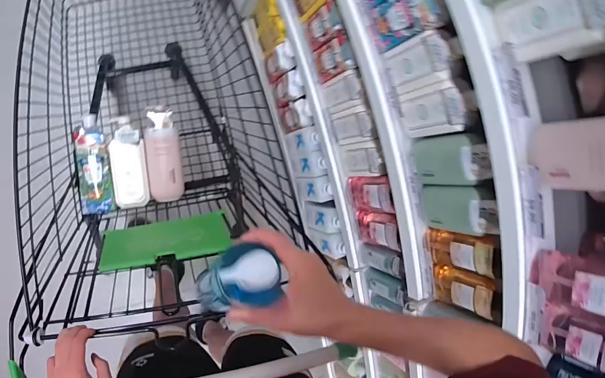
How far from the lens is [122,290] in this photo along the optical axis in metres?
0.990

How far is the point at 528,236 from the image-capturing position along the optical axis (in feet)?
1.571

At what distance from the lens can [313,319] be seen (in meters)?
0.361

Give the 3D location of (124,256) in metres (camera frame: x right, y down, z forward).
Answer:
(-0.333, 0.128, 0.637)

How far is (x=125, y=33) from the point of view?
0.820 meters

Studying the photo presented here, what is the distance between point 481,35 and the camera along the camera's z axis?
1.424 ft

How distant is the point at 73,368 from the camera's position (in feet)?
1.221

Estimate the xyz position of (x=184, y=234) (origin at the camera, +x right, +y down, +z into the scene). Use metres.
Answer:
(-0.225, 0.089, 0.688)

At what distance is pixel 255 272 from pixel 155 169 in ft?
2.035

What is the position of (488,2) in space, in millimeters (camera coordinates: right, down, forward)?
(277, -257, 432)

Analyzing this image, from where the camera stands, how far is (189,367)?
26.08 inches

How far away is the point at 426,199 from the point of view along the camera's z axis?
70.8 centimetres

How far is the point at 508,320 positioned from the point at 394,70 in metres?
0.482

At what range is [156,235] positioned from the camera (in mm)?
691

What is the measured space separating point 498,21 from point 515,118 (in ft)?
0.444
